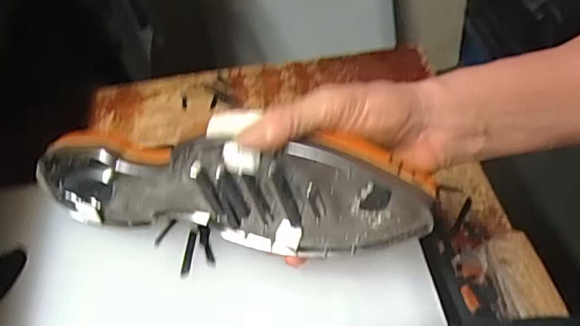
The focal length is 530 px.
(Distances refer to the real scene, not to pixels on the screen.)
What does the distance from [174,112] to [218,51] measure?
4.996 ft

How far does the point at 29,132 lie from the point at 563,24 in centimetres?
120.2

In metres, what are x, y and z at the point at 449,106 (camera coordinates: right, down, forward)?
(0.097, -0.035, 0.323)

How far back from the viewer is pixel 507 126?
33.7 centimetres

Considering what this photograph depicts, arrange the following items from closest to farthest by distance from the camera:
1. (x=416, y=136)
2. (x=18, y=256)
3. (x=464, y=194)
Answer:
(x=416, y=136) < (x=18, y=256) < (x=464, y=194)

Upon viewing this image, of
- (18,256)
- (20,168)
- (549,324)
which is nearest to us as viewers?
(549,324)

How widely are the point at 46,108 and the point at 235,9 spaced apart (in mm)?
1137

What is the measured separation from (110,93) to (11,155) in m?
0.364

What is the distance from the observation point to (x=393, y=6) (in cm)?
184.0

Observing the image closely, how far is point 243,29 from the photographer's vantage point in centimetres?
195.6

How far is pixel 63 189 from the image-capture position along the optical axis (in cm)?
42.1

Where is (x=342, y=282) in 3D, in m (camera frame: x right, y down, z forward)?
(0.039, 0.089, 0.394)

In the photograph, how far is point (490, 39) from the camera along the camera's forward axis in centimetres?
148.6

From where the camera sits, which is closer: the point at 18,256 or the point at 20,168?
the point at 18,256

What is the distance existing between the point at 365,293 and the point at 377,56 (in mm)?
310

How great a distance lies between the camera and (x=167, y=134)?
1.851ft

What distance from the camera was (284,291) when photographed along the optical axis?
40.2 centimetres

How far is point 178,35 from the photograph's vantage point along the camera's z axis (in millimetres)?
2033

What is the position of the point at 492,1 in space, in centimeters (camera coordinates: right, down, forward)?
(54.1, -43.2, 142.0)

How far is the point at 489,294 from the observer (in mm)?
410

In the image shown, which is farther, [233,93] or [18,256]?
[233,93]

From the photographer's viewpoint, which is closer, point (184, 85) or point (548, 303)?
point (548, 303)

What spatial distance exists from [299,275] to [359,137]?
0.462 feet
